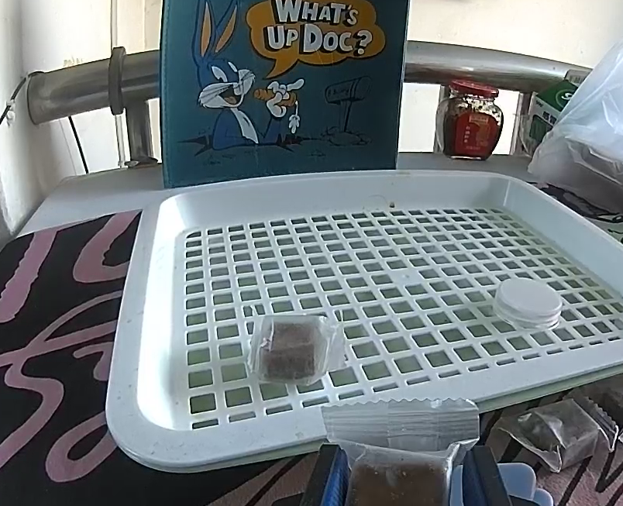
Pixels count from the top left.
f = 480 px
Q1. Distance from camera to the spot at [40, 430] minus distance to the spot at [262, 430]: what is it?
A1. It's 1.7 inches farther away.

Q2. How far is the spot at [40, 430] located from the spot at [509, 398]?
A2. It's about 8.2 inches.

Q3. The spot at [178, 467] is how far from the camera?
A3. 5.4 inches from the camera.

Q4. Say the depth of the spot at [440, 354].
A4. Depth: 8.6 inches.

